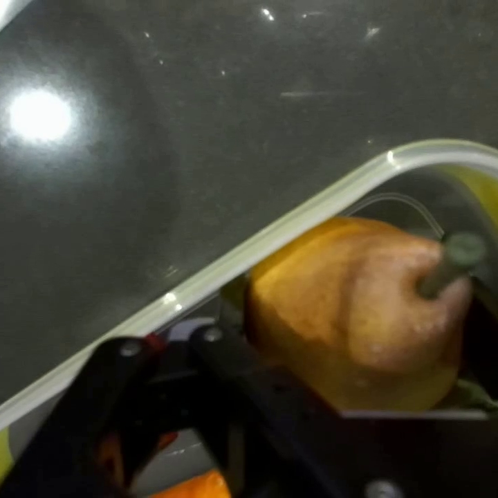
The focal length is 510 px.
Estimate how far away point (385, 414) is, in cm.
9.8
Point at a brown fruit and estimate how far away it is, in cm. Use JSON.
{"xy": [343, 322], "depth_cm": 12.9}
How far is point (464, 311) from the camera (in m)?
0.139
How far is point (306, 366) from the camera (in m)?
0.135
